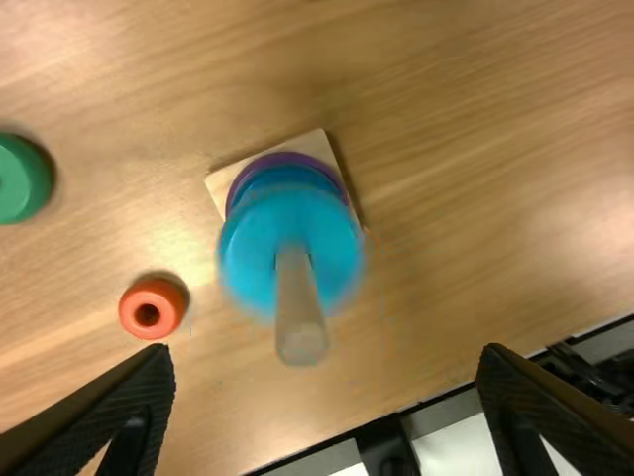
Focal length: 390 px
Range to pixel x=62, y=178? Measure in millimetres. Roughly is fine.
That's 255 mm.
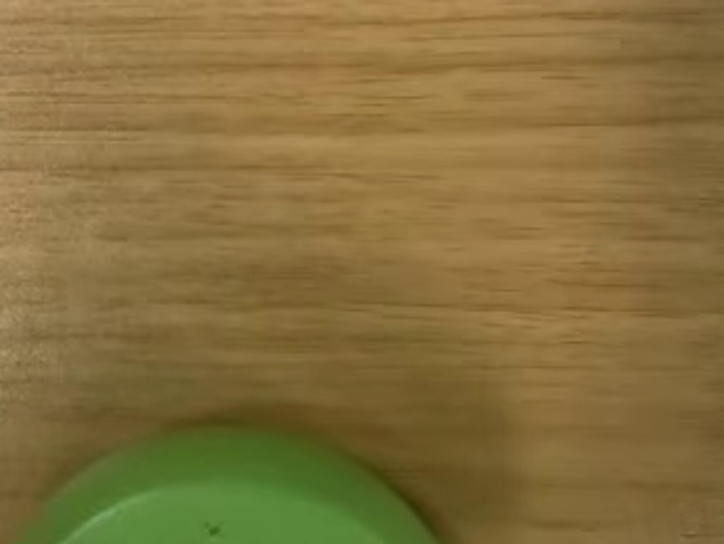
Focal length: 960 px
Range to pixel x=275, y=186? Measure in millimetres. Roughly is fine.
That's 113 mm.
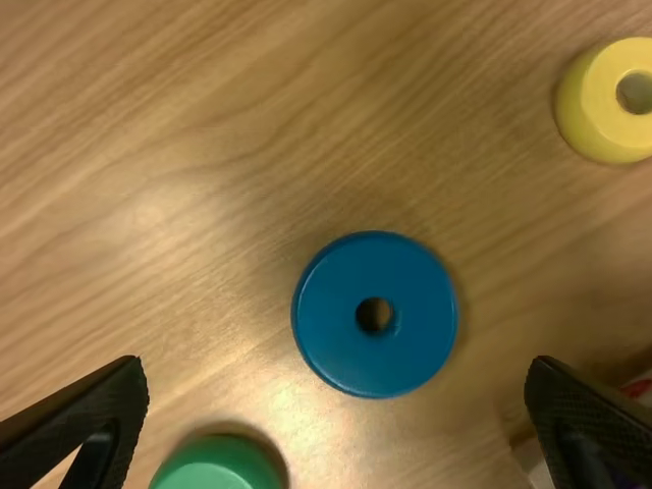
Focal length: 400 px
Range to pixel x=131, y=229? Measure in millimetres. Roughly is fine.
That's 180 mm.
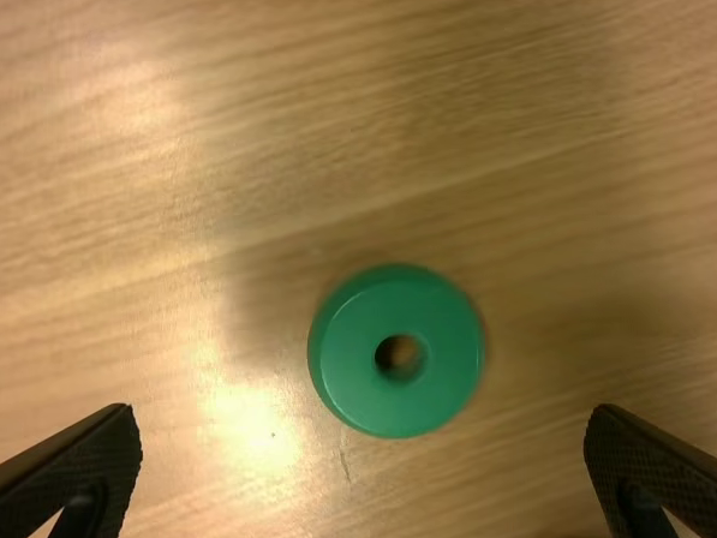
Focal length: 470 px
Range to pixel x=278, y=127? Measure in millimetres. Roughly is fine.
That's 156 mm.
